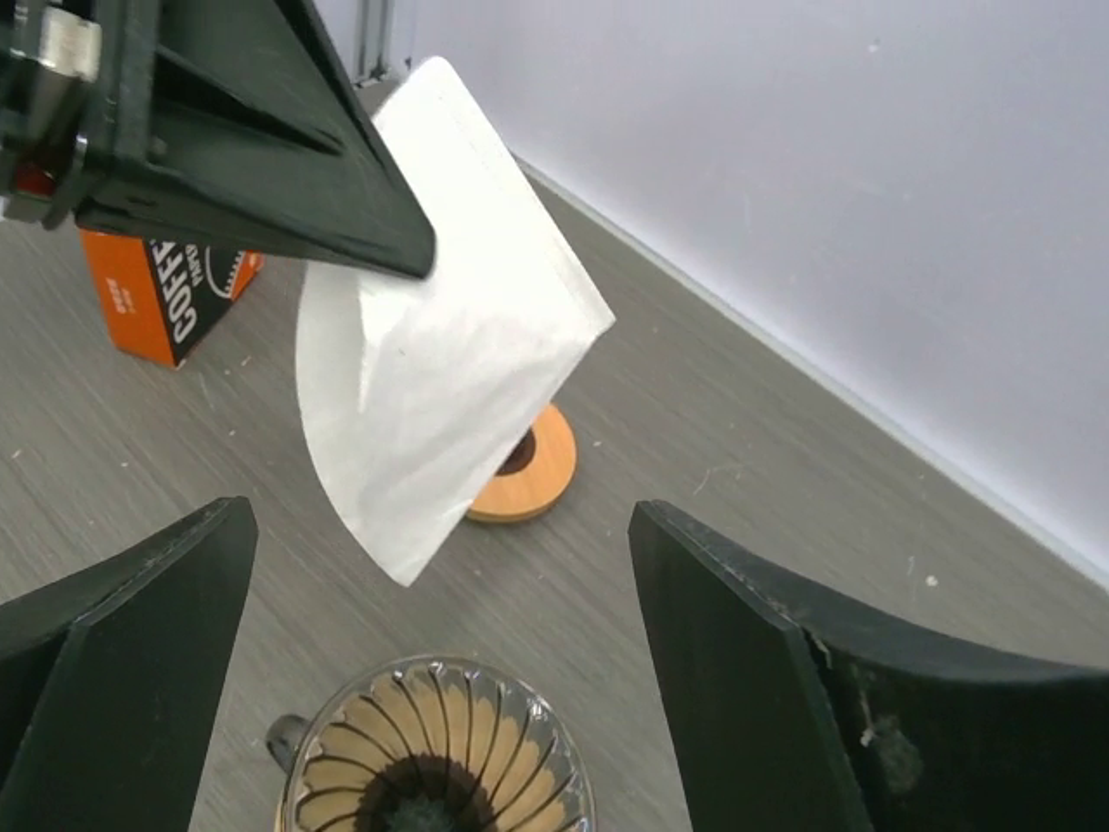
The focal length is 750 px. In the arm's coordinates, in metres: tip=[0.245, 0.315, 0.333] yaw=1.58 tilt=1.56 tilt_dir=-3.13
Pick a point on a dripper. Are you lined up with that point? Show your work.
Dripper: at (437, 763)
Going straight down, the gripper lands at: (371, 785)
Error right in the picture ≈ 0.027 m
Error up in the picture ≈ 0.010 m
Picture right, in the arm's axes = (cos(yaw), sin(yaw)) = (cos(1.58), sin(1.58)) = (-0.009, 1.000)
Picture up, in the arm's axes = (-sin(yaw), cos(yaw)) = (-1.000, -0.009)
Move = error right · picture right + error up · picture up = 0.027 · (-0.009, 1.000) + 0.010 · (-1.000, -0.009) = (-0.010, 0.027) m
Target = tip + move = (0.245, 0.315) + (-0.010, 0.027) = (0.235, 0.342) m
Length of the move = √((-0.010)² + 0.027²) = 0.029 m
Lined up (within 0.02 m)? 0.029 ≥ 0.02, so no
